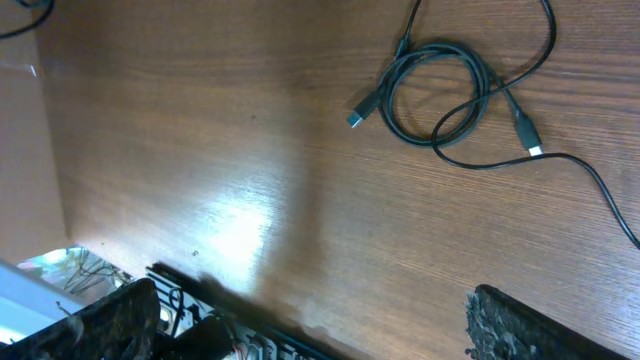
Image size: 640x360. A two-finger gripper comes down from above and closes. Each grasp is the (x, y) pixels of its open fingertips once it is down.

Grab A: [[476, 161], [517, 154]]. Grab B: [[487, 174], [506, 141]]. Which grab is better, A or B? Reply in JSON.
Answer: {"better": "B", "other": "finger_hits_object"}

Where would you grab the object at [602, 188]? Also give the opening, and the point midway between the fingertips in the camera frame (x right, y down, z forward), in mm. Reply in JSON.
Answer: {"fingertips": [[548, 172], [566, 136]], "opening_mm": 29, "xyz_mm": [181, -19, 242]}

